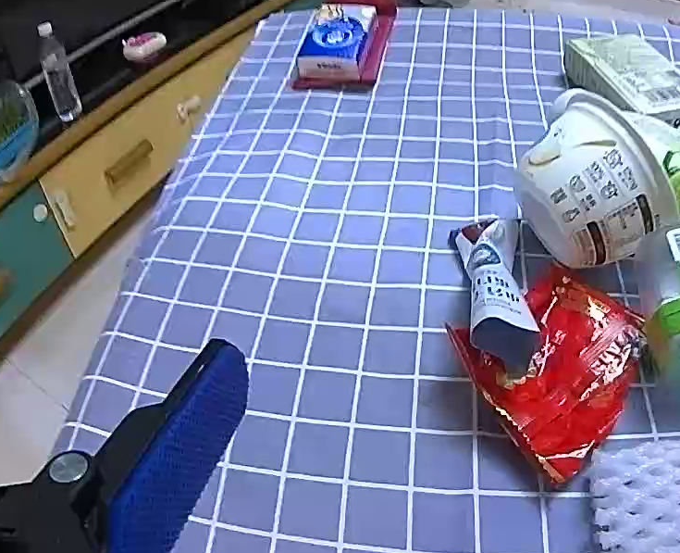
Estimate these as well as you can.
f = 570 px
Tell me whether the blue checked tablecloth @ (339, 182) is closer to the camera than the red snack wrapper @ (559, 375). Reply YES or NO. NO.
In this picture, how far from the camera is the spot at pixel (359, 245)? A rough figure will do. Approximately 320 millimetres.
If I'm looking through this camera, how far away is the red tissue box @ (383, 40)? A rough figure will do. Approximately 470 millimetres.
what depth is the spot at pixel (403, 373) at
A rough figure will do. Approximately 258 millimetres.
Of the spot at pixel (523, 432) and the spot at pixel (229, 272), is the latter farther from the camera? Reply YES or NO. YES.
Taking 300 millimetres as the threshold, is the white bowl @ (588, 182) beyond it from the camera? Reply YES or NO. NO.
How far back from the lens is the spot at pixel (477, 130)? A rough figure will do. Approximately 383 millimetres.
